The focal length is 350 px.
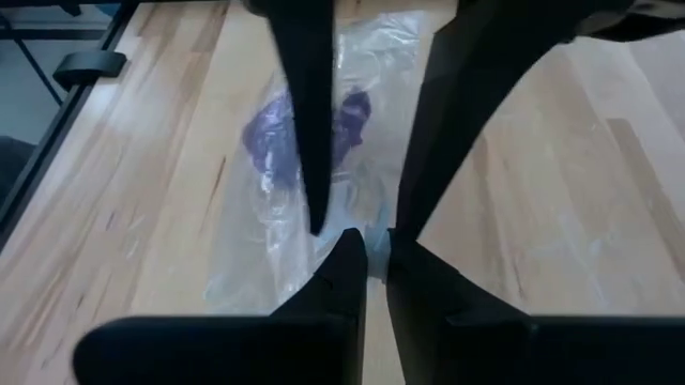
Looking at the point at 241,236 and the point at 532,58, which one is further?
the point at 241,236

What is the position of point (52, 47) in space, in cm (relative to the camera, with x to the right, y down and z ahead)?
(-122.2, -60.7, 146.6)

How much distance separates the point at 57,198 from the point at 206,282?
0.13m

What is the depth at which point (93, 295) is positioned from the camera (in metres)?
0.20

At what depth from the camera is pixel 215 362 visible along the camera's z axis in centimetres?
3.6

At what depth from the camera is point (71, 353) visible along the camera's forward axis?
18.8cm

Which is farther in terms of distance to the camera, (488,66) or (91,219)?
(91,219)

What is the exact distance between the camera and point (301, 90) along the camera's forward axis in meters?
0.09

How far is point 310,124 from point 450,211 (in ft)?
0.49

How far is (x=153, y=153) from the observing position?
0.839ft

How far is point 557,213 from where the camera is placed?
0.703 ft

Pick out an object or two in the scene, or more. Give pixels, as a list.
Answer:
- purple bandage [272,135]

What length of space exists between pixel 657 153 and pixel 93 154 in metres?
0.40

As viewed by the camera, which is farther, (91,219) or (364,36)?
(364,36)

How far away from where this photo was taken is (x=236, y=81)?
0.953 feet

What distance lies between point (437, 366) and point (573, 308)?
16.5cm

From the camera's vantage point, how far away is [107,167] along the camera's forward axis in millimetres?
252

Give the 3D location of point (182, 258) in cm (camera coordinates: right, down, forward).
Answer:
(-9.7, 4.1, 21.2)
